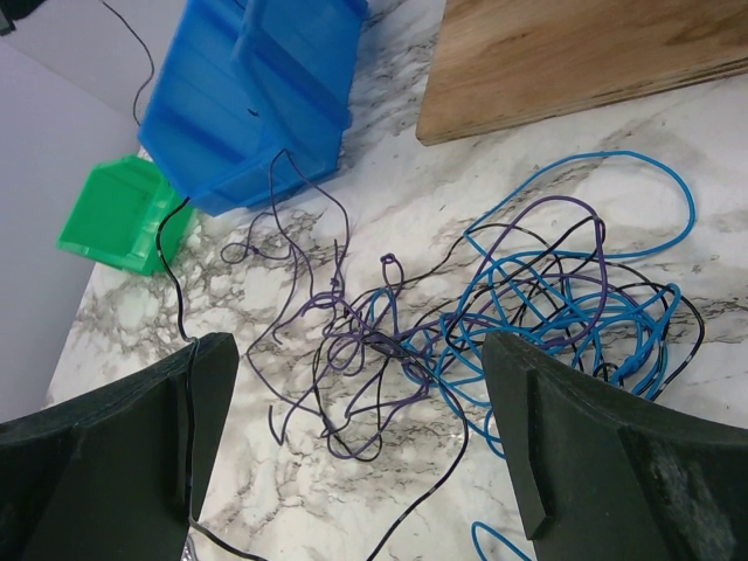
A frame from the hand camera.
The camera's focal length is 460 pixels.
Which way, left or right, should you tell someone standing behind the camera and facing the same way to turn so the wooden board seen at column 516, row 61 is straight ahead?
Right
If the blue bin seen at column 253, row 84 were slid straight up to the top edge of the photo, would it still be in the right half?
No
